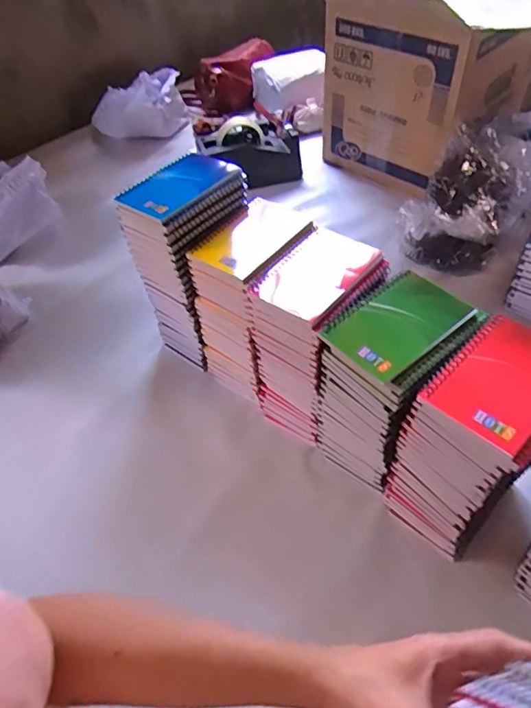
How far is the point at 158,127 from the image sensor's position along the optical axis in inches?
43.26

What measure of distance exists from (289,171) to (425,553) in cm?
74.4

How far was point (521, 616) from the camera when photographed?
0.489 meters

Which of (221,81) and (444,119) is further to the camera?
(221,81)

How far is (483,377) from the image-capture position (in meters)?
0.415

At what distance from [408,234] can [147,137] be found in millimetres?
639

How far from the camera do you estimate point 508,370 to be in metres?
0.418

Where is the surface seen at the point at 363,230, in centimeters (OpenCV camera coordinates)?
(18.0, -22.7, 91.5)

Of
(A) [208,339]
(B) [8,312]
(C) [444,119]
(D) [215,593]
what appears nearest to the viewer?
(D) [215,593]

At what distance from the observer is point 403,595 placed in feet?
1.745

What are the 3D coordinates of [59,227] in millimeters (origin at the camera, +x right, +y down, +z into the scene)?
(-383, -235, 928)

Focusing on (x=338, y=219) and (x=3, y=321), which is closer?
(x=3, y=321)

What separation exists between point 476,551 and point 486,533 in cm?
2.4

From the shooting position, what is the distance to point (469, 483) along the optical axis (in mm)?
423

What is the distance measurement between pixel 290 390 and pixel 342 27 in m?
0.630

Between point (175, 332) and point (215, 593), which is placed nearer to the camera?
point (215, 593)

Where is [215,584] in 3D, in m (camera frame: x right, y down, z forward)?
(-0.056, 0.260, 0.565)

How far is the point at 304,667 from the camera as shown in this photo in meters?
0.318

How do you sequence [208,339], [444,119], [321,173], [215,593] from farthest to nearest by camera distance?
[321,173]
[444,119]
[208,339]
[215,593]

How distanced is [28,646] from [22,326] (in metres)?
0.594

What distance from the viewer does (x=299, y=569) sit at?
0.573 meters

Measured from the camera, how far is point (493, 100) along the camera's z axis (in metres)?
0.878

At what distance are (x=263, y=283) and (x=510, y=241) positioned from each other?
44.3 cm
